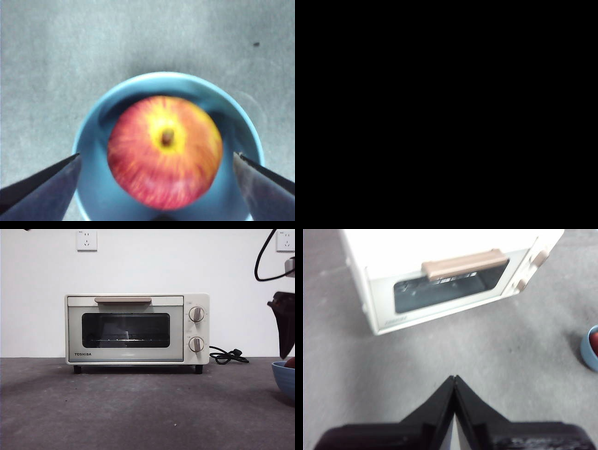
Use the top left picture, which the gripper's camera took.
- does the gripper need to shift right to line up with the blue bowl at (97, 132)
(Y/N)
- N
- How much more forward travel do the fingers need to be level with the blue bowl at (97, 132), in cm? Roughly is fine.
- 3 centimetres
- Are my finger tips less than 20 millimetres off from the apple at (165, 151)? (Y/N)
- Y
